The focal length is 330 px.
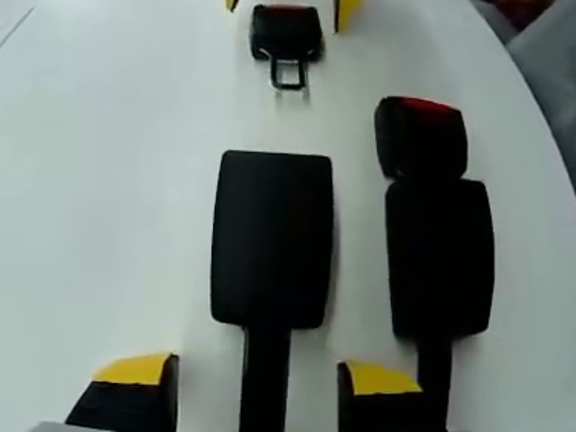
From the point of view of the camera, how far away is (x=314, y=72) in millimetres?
206

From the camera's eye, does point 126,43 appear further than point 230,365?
Yes

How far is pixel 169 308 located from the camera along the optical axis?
0.142 metres

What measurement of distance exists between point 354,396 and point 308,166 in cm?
9.4

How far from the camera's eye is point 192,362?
133 mm

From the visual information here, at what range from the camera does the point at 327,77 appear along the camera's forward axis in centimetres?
20.5

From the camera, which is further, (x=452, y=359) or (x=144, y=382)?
(x=452, y=359)

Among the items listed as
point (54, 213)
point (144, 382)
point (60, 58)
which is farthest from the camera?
point (60, 58)

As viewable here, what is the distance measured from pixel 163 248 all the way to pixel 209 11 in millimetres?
209

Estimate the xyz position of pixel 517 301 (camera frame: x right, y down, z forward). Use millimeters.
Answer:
(137, 51, 153)

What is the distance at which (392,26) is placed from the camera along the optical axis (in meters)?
0.240

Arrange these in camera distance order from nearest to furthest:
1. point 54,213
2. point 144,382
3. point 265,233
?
point 144,382 < point 265,233 < point 54,213

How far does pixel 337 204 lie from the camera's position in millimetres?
169

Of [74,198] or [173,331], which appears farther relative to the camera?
[74,198]

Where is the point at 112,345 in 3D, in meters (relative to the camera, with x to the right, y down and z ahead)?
(-0.083, 0.064, 0.131)

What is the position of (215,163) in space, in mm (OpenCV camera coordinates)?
(-40, -29, 173)

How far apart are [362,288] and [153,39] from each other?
0.235 metres

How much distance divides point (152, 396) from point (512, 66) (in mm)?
368

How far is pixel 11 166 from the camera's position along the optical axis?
164 mm

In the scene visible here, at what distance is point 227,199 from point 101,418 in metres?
0.095

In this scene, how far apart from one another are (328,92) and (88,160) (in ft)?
0.521

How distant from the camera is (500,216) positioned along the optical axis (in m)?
0.173

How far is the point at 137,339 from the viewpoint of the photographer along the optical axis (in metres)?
0.134
